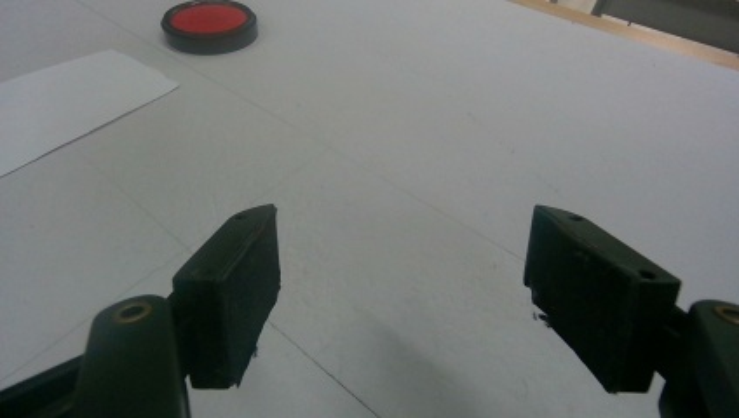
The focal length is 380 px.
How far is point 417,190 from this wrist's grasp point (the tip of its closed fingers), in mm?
86

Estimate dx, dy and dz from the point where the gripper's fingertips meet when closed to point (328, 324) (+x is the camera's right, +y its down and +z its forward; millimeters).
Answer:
(-24, 38, 33)

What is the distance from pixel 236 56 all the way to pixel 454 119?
0.536 ft

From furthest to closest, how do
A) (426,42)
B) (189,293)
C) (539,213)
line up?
(426,42), (539,213), (189,293)

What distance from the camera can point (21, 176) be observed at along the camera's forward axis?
0.184m

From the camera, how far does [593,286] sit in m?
0.075

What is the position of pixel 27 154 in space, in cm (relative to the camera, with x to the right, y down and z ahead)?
(-17.6, -2.8, 19.4)

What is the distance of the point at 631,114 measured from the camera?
25.8 cm

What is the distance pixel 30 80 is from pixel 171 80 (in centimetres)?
8.3

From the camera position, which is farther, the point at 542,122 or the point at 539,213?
the point at 542,122

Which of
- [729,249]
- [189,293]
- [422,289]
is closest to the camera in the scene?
[189,293]

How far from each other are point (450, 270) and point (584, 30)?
310 mm

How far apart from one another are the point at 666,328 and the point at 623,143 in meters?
0.209

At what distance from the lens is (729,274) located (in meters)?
0.173

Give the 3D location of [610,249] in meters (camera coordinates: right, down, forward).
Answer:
(0.048, 0.008, 0.075)

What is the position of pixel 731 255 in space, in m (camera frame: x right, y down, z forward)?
(0.174, 0.023, 0.181)

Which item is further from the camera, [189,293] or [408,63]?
[408,63]

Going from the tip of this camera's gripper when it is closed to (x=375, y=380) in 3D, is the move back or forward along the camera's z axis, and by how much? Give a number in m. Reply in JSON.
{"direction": "forward", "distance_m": 0.020}

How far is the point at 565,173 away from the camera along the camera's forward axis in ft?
0.698

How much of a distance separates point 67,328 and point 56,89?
0.172m

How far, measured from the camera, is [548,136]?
235 millimetres

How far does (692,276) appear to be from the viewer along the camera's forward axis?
17.1 cm

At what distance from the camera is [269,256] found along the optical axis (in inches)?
3.41

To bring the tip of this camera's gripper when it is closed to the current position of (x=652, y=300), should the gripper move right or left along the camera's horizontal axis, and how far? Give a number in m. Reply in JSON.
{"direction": "right", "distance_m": 0.041}

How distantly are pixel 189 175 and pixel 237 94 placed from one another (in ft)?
0.245

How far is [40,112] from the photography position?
0.712ft

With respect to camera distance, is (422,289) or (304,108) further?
(304,108)
